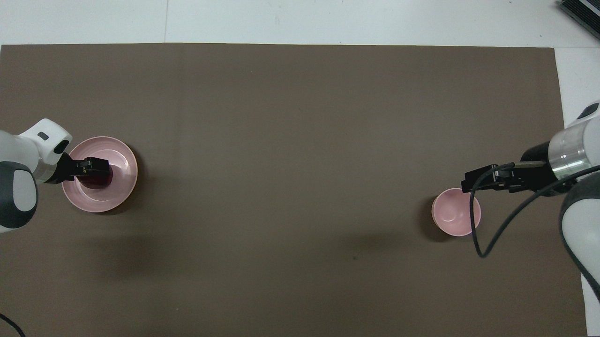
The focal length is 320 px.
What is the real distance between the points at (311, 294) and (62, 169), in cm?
64.0
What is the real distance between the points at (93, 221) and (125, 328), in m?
0.29
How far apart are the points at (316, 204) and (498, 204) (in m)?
0.50
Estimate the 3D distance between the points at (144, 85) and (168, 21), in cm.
20.7
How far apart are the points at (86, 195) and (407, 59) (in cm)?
96.5
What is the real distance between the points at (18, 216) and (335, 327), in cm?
71.0
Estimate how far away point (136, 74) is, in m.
0.92
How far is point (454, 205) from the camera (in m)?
0.86
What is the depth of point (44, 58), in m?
0.93
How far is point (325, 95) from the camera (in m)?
0.91
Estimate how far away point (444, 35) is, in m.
0.94
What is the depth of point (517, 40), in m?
0.94
